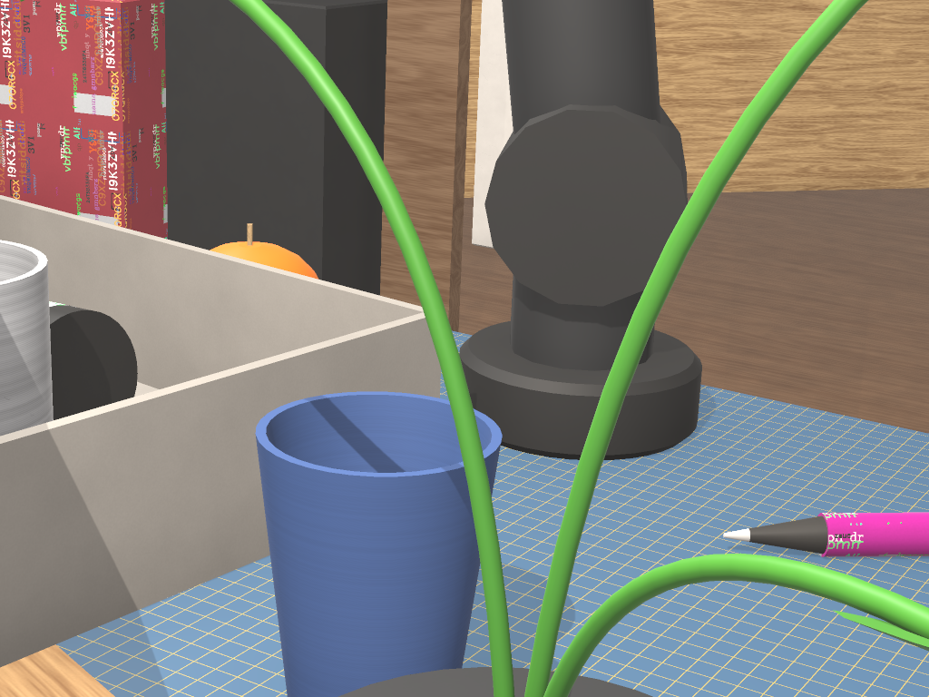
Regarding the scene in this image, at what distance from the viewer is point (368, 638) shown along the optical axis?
1.550ft

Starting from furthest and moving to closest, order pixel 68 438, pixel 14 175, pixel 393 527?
pixel 14 175, pixel 68 438, pixel 393 527

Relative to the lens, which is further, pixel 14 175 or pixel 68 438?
pixel 14 175

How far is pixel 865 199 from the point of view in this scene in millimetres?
4488

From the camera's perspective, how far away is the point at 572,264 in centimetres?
71.1

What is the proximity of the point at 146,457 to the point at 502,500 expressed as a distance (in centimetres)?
17.4

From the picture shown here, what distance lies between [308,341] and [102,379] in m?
0.10

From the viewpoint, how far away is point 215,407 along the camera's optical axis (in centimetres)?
58.2

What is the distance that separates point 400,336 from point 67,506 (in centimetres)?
16.4

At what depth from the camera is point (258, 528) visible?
61.3cm

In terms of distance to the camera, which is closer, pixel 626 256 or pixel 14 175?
pixel 626 256

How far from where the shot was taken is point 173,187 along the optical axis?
271.7 cm

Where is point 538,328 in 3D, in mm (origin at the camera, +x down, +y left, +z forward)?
(-9, -33, 741)

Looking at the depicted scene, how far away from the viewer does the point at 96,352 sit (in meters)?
0.66

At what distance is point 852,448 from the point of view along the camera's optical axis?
758mm

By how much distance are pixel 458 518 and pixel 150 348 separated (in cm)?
35.3

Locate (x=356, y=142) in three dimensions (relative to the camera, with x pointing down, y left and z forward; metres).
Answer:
(-0.038, 0.020, 0.305)

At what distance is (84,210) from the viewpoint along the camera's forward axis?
83.2cm

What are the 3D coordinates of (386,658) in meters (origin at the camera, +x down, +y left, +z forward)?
(0.088, 0.022, 0.476)

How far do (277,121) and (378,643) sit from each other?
2.16m

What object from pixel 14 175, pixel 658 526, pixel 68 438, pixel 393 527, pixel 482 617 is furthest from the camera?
pixel 14 175

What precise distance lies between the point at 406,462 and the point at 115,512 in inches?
4.19
